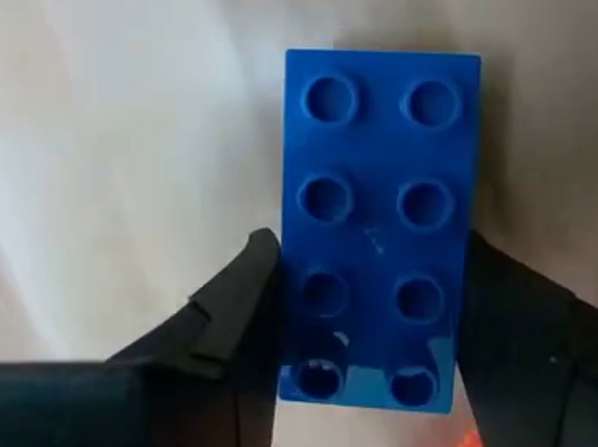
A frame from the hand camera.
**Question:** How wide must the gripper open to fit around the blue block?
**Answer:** About 2.9 centimetres.

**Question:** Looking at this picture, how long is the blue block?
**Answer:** About 5.7 centimetres.

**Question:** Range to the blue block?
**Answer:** About 8.0 centimetres.

